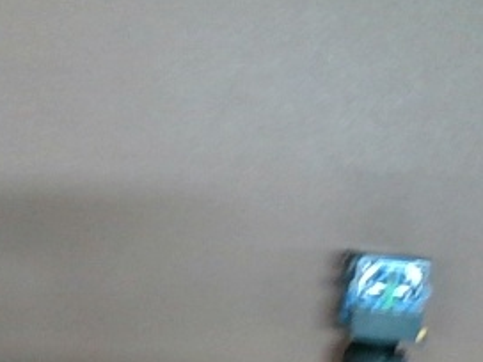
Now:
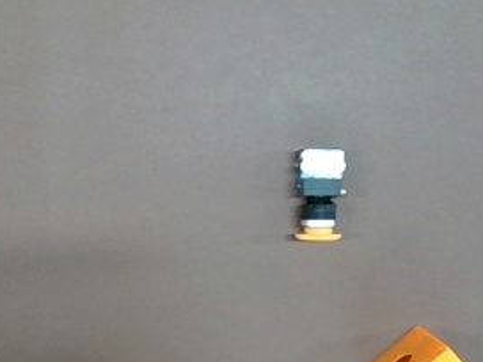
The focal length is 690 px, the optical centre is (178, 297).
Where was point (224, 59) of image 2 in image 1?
[236, 82]
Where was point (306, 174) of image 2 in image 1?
[360, 301]
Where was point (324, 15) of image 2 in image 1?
[419, 22]
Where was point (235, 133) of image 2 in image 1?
[242, 213]
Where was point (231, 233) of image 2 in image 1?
out of view
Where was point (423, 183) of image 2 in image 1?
out of view
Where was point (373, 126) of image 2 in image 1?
[481, 225]
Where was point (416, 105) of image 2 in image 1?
out of view
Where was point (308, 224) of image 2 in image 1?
out of view
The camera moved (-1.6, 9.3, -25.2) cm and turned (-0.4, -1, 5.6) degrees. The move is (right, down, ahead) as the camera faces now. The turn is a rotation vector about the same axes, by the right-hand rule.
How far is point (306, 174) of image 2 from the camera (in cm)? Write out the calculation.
Same point in image 1: (360, 301)
Lens distortion: small
With the camera's turn undone = (360, 301) rotated by (0.4, 1, -5.6) degrees = (372, 278)
Disparity in y = 278 − 174 = 104 px
Pixels from centre = 278 − 297 = -19 px
Depth = (focal length × move down − pixels from centre × move ahead) ÷ disparity = (690 × 9.3 − (-19) × (-25.2)) ÷ 104 = (6417 − 478.8) ÷ 104 = 5938.2 ÷ 104 = 57.1 cm
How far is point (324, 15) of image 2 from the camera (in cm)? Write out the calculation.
Same point in image 1: (419, 22)
Lens distortion: small
With the camera's turn undone = (419, 22) rotated by (0.4, 1, -5.6) degrees = (405, -8)
Disparity in x = 405 − 324 = 81 px
Pixels from centre = 405 − 178 = 227 px
Depth = (focal length × move right − pixels from centre × move ahead) ÷ disparity = (690 × (-1.6) − 227 × (-25.2)) ÷ 81 = (-1104 − (-5720.4)) ÷ 81 = 4616.4 ÷ 81 = 57.0 cm
